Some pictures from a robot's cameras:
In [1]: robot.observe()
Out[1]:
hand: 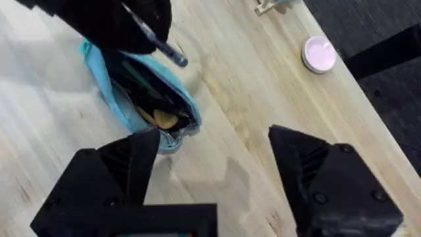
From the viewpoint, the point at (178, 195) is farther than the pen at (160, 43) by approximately 17.9 centimeters.
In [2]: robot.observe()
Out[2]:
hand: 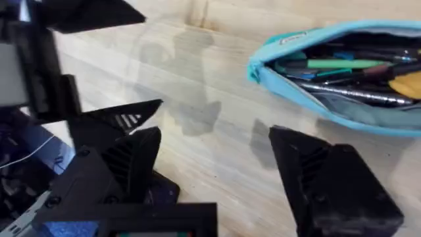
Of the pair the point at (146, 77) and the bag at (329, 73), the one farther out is the point at (146, 77).
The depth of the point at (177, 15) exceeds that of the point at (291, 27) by 10.2 centimeters.
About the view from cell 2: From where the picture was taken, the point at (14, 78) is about 22.1 centimeters away.
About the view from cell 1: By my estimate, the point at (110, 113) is 41.3 centimeters from the camera.
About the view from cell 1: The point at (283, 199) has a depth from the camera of 46.2 centimeters.
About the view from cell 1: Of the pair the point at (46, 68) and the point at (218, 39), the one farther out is the point at (218, 39).
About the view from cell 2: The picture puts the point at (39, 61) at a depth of 23.3 centimeters.
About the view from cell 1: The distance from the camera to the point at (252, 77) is 49.0 centimeters.
